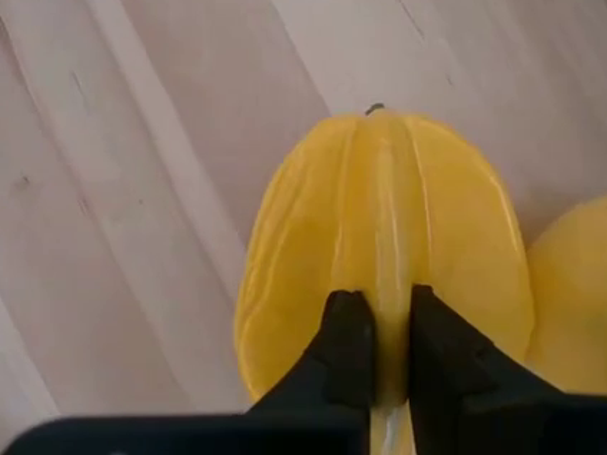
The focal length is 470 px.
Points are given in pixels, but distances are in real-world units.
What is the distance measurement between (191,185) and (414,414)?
0.12 meters

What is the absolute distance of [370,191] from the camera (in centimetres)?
10.4

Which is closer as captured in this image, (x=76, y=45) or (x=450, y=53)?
(x=450, y=53)

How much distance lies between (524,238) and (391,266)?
70 mm

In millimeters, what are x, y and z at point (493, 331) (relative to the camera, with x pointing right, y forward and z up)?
(44, 104, -24)

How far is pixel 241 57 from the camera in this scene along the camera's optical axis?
6.14 inches

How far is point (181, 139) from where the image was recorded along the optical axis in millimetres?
161

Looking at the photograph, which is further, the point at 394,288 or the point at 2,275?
the point at 2,275

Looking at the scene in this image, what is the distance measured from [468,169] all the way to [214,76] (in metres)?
0.09

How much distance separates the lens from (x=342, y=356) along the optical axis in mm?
70

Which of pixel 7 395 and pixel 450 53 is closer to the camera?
pixel 450 53

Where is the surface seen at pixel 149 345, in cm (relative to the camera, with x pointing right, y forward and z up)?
(-5.5, 16.8, -4.3)

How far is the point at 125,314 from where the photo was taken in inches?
6.64

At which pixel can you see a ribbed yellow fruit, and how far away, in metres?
(344, 252), 0.104 metres

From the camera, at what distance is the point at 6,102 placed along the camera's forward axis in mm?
171

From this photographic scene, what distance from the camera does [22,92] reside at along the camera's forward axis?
0.558ft

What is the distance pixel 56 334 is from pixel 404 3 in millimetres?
168

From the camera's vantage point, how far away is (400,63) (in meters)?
0.15
